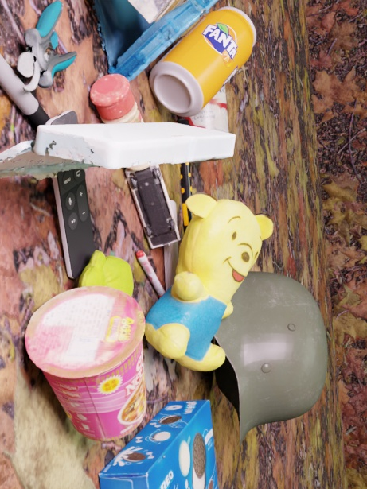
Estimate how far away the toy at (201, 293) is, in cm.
86.0
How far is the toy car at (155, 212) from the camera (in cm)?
84.7
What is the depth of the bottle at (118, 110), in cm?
76.5
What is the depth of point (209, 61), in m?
0.877
